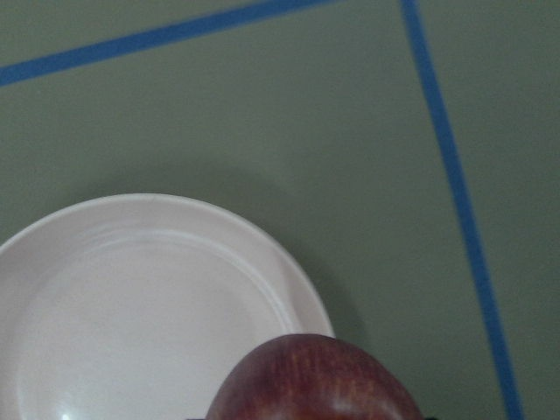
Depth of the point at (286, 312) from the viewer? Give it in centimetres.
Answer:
21.0 cm.
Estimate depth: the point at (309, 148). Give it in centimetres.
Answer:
22.5 cm.
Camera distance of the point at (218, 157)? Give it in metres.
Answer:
0.221 m.
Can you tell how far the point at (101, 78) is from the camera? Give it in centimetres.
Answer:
21.8 cm.
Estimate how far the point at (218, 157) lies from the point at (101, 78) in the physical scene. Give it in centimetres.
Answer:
7.5 cm.
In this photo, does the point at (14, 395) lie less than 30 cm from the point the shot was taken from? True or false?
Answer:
True.
